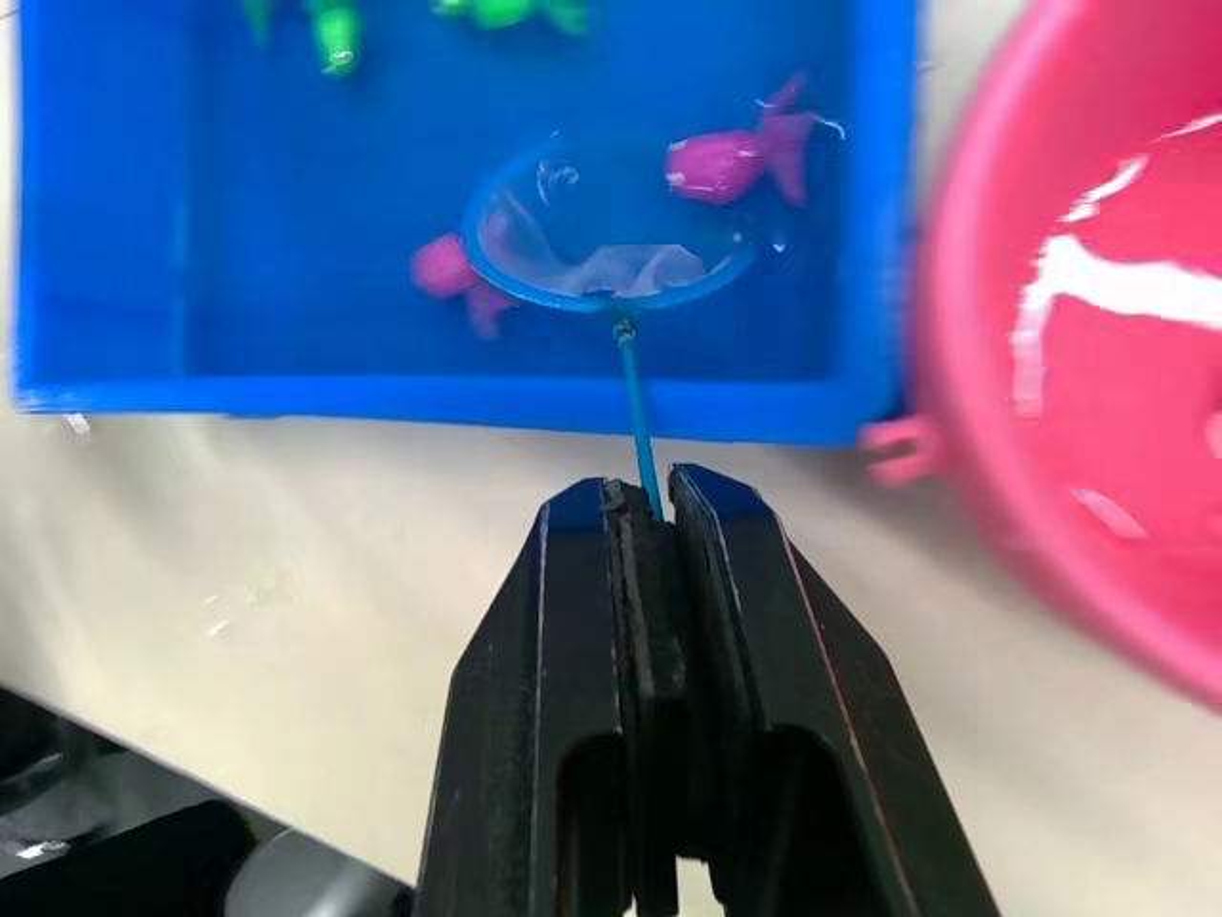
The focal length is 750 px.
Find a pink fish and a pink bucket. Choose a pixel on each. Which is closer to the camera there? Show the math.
Pink fish: pixel (443, 272), depth ≈ 20.6 cm
Pink bucket: pixel (1066, 396), depth ≈ 15.9 cm
Comparison: 15.9 < 20.6
Closer to the camera: pink bucket
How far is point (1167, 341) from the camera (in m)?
0.15
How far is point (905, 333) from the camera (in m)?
0.12
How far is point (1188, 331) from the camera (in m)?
0.15
